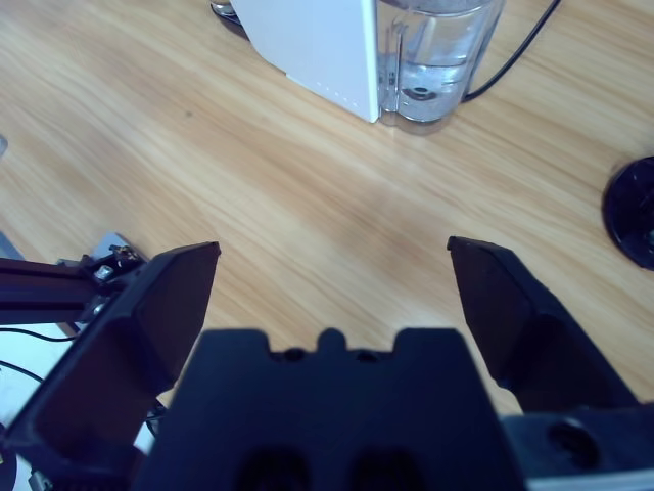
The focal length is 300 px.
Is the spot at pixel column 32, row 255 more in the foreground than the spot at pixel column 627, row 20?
No.
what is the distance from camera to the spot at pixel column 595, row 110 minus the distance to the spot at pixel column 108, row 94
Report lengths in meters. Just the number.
-0.106
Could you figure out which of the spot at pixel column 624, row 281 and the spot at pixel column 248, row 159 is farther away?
spot at pixel column 248, row 159
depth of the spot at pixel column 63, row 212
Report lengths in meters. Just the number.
0.384
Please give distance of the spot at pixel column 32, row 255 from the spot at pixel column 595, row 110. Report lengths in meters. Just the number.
0.671
